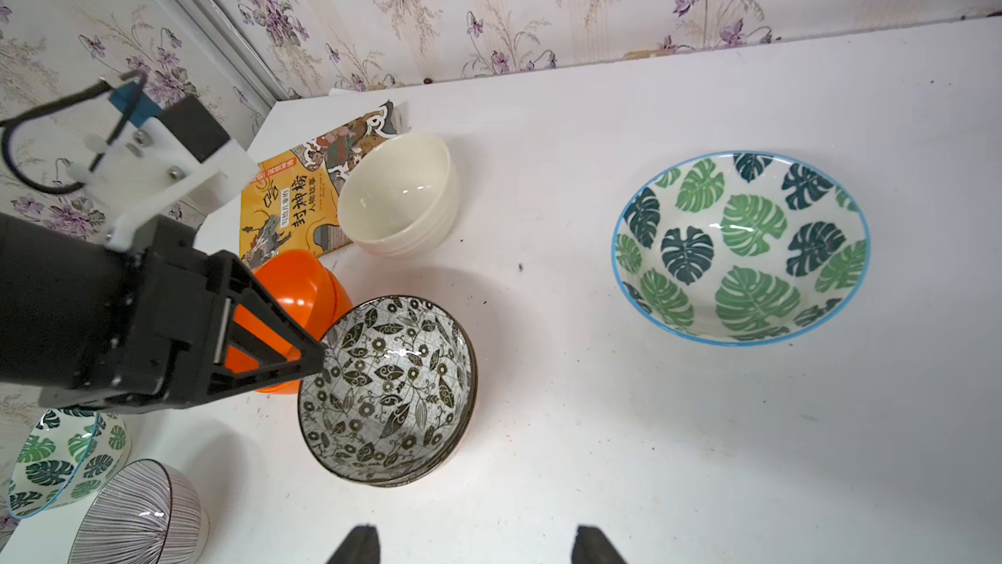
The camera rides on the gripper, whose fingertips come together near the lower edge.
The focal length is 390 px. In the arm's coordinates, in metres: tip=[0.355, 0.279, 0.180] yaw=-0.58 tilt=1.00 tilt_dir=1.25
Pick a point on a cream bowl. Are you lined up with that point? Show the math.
Cream bowl: at (397, 195)
Going straight down, the gripper lands at: (576, 546)
Gap right in the image ≈ -0.137 m
Gap up in the image ≈ 0.290 m
Image right, in the arm's axes = (cos(yaw), sin(yaw)) = (cos(-0.58), sin(-0.58)) = (0.836, -0.548)
Image up, in the arm's axes = (-sin(yaw), cos(yaw)) = (0.548, 0.836)
Move = gap right × image right + gap up × image up = -0.137 × (0.836, -0.548) + 0.290 × (0.548, 0.836) = (0.044, 0.318) m
Target = tip + move = (0.355, 0.279) + (0.044, 0.318) = (0.399, 0.597) m
Length of the move = √(0.044² + 0.318²) = 0.321 m
Lined up (within 0.02 m)? 0.321 ≥ 0.02, so no
